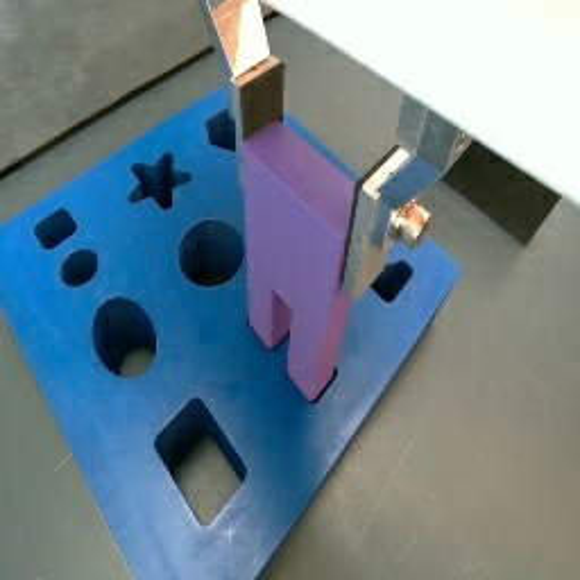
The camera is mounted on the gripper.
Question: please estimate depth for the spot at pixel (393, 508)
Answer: 21.9cm

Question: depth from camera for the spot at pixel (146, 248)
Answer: 23.1cm

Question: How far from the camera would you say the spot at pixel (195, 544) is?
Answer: 16.1cm

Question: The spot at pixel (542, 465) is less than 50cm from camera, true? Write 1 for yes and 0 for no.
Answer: 1

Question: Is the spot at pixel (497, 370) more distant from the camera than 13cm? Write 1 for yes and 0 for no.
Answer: 1

